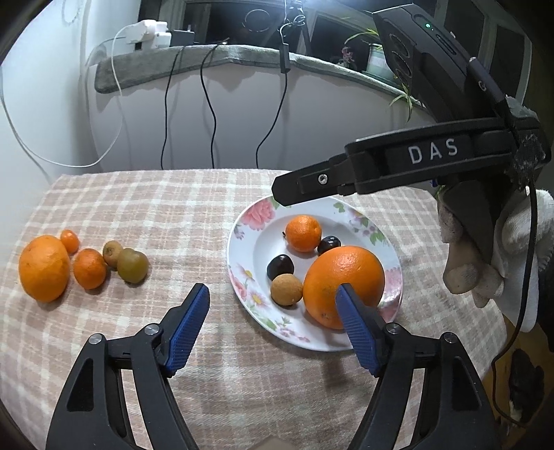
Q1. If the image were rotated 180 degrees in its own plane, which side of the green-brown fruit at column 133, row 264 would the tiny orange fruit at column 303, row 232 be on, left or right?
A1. Left.

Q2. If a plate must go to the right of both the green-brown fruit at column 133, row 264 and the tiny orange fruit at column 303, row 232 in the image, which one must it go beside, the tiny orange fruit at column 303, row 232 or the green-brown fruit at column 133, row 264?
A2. The tiny orange fruit.

